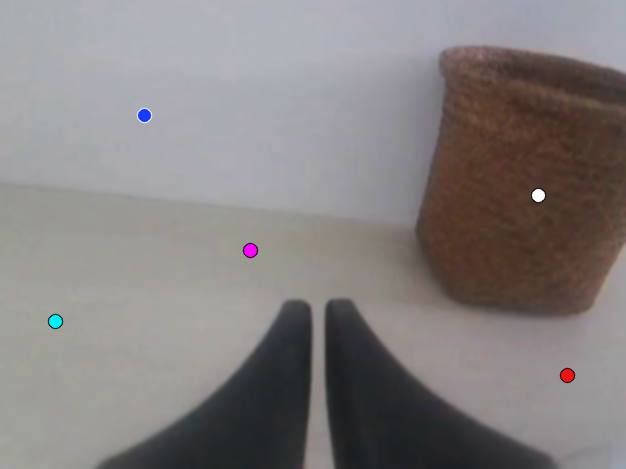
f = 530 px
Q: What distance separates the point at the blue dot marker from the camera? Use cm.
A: Close to 62.2 cm.
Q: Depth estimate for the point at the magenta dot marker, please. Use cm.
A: Maybe 59.6 cm.
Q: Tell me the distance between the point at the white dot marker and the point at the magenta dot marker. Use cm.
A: About 30.2 cm apart.
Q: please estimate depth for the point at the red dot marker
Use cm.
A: 48.1 cm, roughly.
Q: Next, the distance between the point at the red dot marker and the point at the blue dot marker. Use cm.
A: approx 52.0 cm
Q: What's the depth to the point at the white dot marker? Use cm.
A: Roughly 47.0 cm from the viewpoint.
